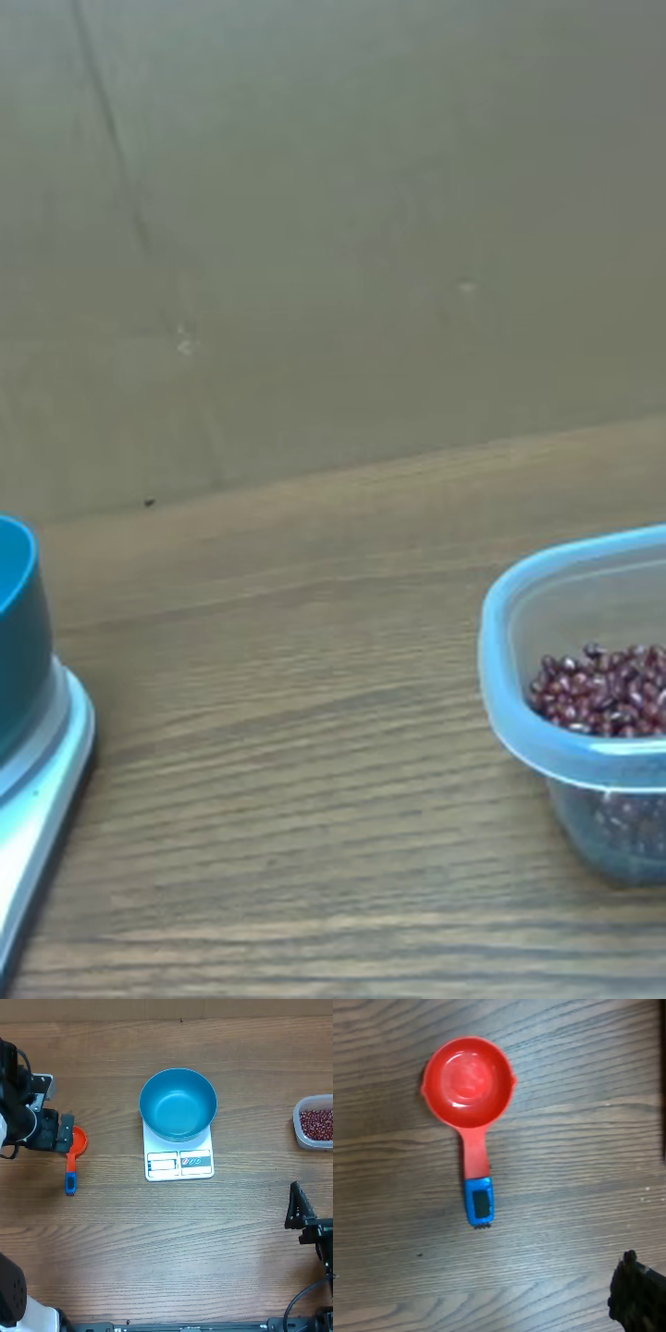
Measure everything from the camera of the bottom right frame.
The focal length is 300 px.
| fingertip plane to the scoop @ (475, 1151) (cm) | 14 |
